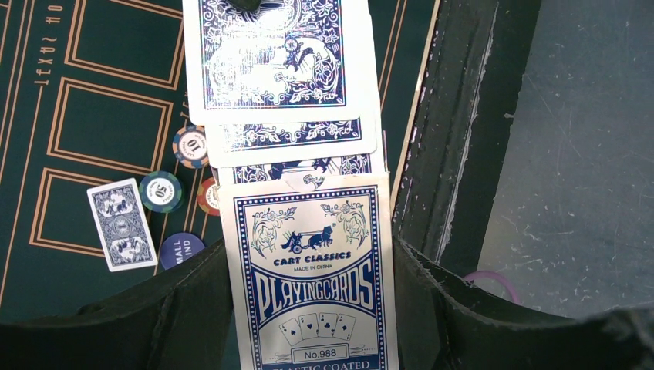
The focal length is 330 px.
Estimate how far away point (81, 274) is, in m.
0.336
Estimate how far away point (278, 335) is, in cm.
12.9
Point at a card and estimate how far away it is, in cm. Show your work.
Location: (114, 198)
Edge pixels: (110, 183), (134, 267)
Apparent size = sqrt((134 - 110)^2 + (267 - 183)^2) = 87 px
Real size ≈ 8.7 cm
Depth = focal length * real size / apparent size = 330 * 8.7 / 87 = 33.0 cm
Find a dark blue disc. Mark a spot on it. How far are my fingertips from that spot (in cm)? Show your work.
Where the fingertips would meet: at (314, 242), depth ≈ 14.8 cm
Dark blue disc: at (183, 246), depth ≈ 34.2 cm
Ahead = object depth - fingertip depth = 34.2 - 14.8 = 19.4 cm
Right of the fingertips ≈ -14.7 cm
Down from the fingertips ≈ 3.6 cm
Total distance = sqrt(ahead^2 + right^2 + down^2) = sqrt(19.4^2 + (-14.7)^2 + 3.6^2) = 24.6 cm
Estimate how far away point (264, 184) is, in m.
0.123
